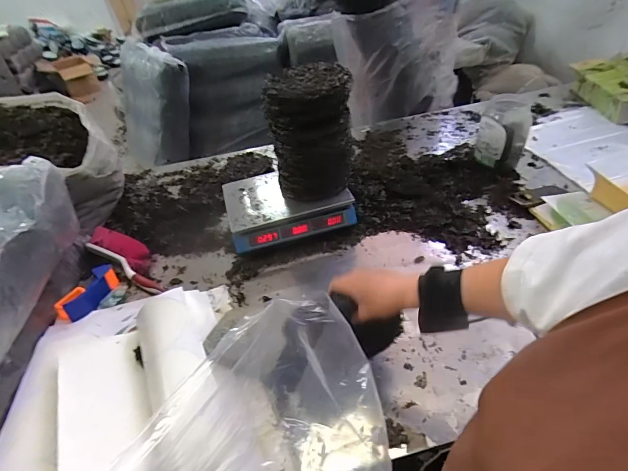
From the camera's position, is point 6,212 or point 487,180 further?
point 487,180

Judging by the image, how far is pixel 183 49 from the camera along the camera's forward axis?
220.4 cm

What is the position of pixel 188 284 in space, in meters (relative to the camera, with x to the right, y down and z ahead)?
(-0.326, 0.129, 0.923)

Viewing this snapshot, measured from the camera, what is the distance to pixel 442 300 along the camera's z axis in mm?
494

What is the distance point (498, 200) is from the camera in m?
1.04

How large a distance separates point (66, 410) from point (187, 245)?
1.593 ft

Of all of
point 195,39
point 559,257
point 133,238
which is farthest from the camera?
point 195,39

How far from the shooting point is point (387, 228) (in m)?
1.00

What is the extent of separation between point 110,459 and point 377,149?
1.13m

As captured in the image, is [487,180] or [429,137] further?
[429,137]

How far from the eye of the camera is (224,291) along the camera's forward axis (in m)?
0.86

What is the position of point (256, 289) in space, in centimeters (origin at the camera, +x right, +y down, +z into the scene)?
(-14.3, 13.4, 88.2)

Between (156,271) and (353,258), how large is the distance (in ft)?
1.75

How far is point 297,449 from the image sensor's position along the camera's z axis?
1.966 ft

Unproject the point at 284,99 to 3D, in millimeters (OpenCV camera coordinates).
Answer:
(-68, -310, 807)

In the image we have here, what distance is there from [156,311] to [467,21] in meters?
1.94

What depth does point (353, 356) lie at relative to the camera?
0.72 meters

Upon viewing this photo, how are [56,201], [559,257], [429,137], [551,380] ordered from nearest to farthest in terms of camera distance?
[551,380] → [559,257] → [56,201] → [429,137]

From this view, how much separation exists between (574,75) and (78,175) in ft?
6.11

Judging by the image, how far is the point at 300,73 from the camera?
876 mm

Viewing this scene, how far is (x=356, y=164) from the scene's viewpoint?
121.4 cm

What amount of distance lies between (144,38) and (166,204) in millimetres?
1795
